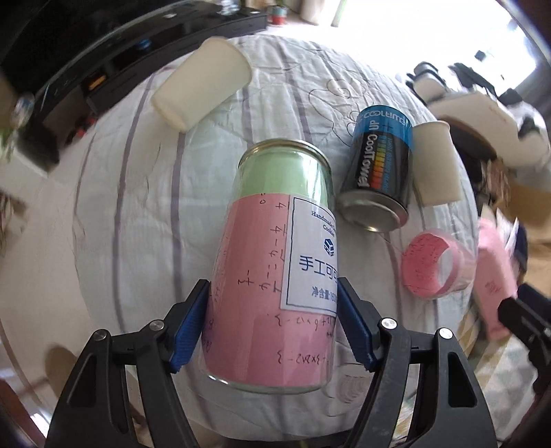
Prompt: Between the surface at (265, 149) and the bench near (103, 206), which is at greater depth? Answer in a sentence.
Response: That's the bench near (103, 206).

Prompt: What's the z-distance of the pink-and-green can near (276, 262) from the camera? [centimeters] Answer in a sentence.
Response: It's 8.9 cm away.

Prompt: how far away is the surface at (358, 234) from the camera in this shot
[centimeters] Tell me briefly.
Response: Approximately 18.8 cm.

